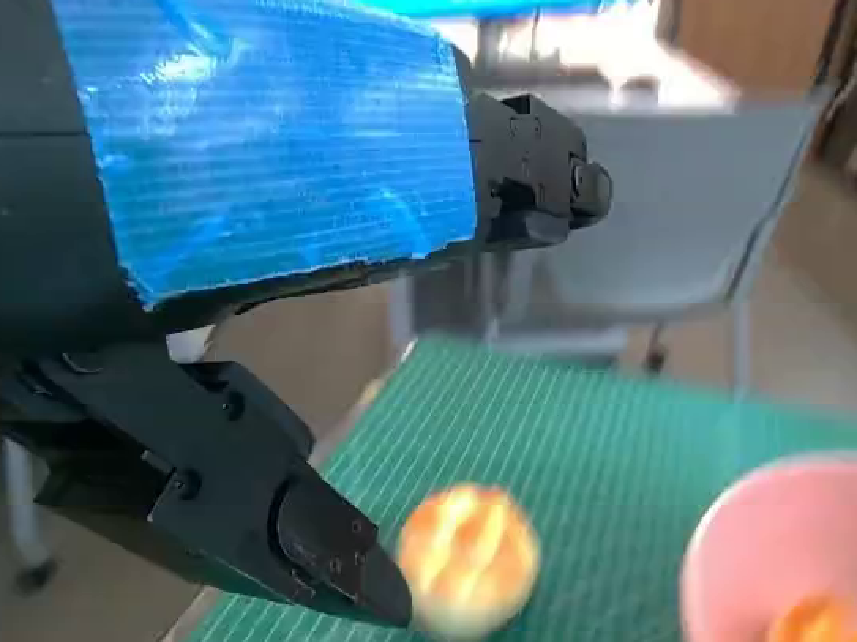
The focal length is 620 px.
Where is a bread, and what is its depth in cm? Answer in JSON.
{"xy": [469, 554], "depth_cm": 30.6}
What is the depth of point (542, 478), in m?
0.41
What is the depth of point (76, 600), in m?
1.05
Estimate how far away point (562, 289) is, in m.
0.98
